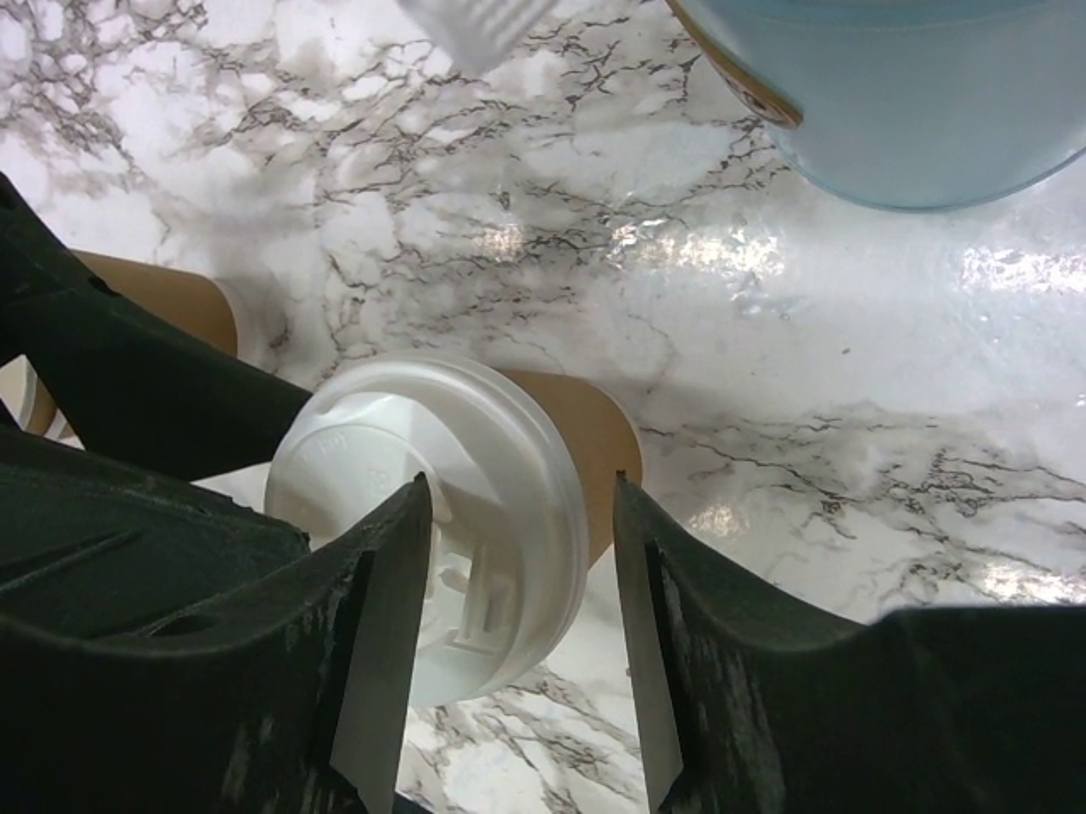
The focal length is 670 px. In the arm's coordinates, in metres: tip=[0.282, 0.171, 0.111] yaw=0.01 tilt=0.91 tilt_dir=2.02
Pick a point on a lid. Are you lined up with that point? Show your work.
Lid: at (442, 424)
Spot straight below the gripper: (520, 498)
Gap right in the picture ~ -0.016 m
Gap up in the picture ~ 0.016 m
Picture right, in the arm's axes = (cos(yaw), sin(yaw)) = (cos(0.01), sin(0.01)) = (1.000, 0.010)
Picture up, in the arm's axes = (-sin(yaw), cos(yaw)) = (-0.010, 1.000)
Move = gap right * picture right + gap up * picture up = -0.016 * (1.000, 0.010) + 0.016 * (-0.010, 1.000) = (-0.016, 0.016) m
Goal = tip + move = (0.282, 0.171) + (-0.016, 0.016) = (0.266, 0.187) m
Length of the move = sqrt((-0.016)**2 + 0.016**2) = 0.023 m
Lined up (within 0.02 m)? 0.023 >= 0.02, so no
